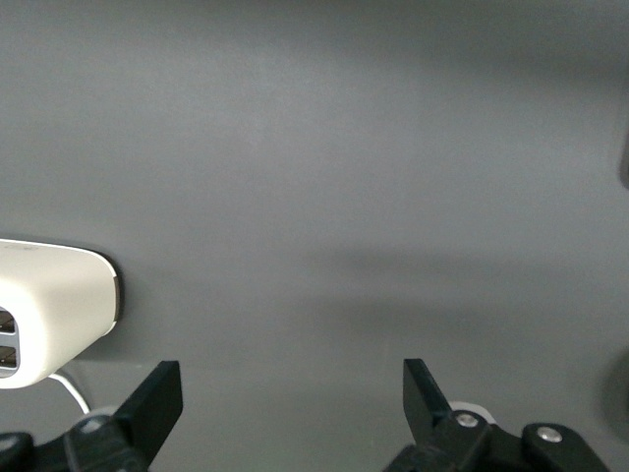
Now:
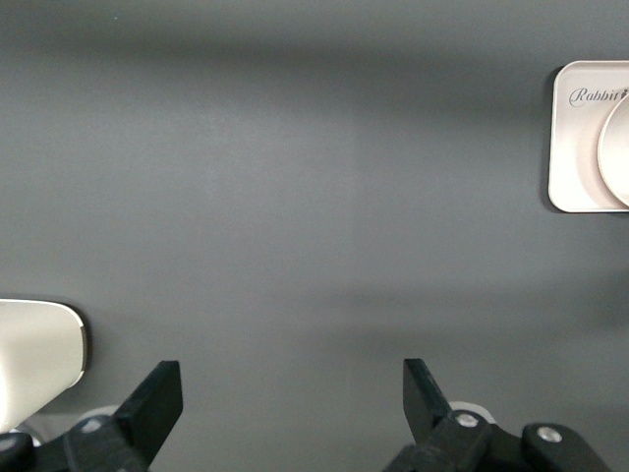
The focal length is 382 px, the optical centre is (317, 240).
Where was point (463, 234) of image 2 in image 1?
[526, 208]
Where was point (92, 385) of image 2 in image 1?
[124, 336]
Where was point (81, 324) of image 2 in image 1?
[114, 273]
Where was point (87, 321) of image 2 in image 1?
[120, 271]
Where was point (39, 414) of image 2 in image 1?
[74, 361]
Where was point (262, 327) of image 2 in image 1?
[300, 291]
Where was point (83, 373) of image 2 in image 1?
[115, 323]
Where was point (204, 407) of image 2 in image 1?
[235, 366]
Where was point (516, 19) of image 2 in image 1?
out of view
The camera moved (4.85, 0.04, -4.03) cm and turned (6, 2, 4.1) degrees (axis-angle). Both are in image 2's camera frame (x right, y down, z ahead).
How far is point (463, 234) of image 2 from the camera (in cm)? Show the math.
In image 1: (526, 208)
Lens distortion: small
With the camera's turn undone = (526, 208) rotated by (-6, -2, -4.1) degrees = (507, 234)
Disparity in x = 507 − 463 = 44 px
Pixels from centre = 507 − 317 = 190 px
Depth = (focal length × move right − pixels from centre × move ahead) / disparity = (382 × 4.85 − 190 × (-4.03)) / 44 = (1852.7 − (-765.7)) / 44 = 2618.4 / 44 = 59.5 cm
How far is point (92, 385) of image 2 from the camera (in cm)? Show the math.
In image 1: (124, 336)
Lens distortion: small
With the camera's turn undone = (124, 336) rotated by (-6, -2, -4.1) degrees = (109, 397)
Disparity in x = 109 − 92 = 17 px
Pixels from centre = 109 − 317 = -208 px
Depth = (focal length × move right − pixels from centre × move ahead) / disparity = (382 × 4.85 − (-208) × (-4.03)) / 17 = (1852.7 − 838.24) / 17 = 1014.46 / 17 = 59.7 cm
